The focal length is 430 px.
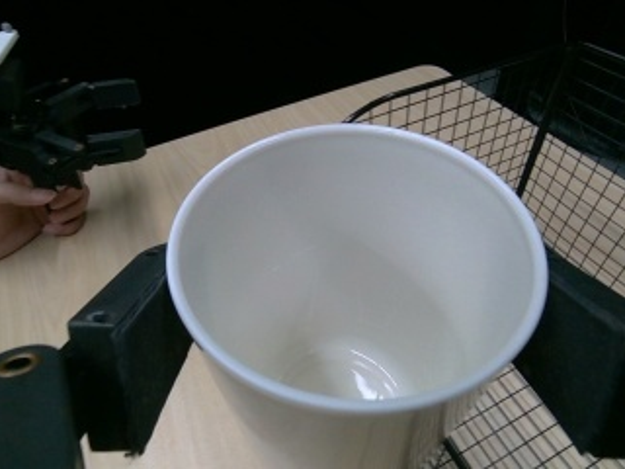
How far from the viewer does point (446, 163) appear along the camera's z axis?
0.086 metres

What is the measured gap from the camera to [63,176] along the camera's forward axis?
12.31 inches

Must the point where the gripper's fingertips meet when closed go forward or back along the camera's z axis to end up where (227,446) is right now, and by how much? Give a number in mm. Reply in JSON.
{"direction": "forward", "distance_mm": 159}

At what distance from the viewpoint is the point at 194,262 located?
0.081 meters

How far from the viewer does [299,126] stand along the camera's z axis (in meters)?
0.526

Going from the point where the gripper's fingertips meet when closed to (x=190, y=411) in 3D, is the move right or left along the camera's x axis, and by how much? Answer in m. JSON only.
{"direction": "left", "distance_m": 0.090}

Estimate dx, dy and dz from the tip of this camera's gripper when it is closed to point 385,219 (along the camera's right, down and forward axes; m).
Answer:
(0.012, -0.010, -0.009)

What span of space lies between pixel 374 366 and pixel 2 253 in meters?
0.402

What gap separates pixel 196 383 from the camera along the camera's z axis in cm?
30.2

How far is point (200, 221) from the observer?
8.3cm

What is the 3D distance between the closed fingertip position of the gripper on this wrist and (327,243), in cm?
0.5

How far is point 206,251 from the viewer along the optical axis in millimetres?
86

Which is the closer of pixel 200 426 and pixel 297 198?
pixel 297 198

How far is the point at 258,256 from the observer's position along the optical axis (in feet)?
0.337

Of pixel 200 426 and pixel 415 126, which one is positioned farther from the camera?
pixel 415 126

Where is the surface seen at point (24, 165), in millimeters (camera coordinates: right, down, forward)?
(-224, -54, 322)

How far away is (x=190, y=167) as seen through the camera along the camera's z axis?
0.481 metres

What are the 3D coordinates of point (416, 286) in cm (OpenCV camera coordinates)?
(2.7, 1.3, 11.1)

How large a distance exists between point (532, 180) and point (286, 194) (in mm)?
404

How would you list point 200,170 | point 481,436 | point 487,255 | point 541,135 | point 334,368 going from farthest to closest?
point 200,170
point 541,135
point 481,436
point 334,368
point 487,255

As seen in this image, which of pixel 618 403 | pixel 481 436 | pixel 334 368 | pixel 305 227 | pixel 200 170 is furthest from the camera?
pixel 200 170

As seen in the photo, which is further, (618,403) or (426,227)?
(426,227)

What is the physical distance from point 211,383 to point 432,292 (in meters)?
0.238

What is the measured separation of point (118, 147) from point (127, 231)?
10.9 centimetres

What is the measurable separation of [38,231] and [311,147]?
0.419 m

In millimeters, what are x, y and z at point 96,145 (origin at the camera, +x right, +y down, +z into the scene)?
(-168, -69, 325)

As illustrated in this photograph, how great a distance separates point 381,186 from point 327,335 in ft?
0.193
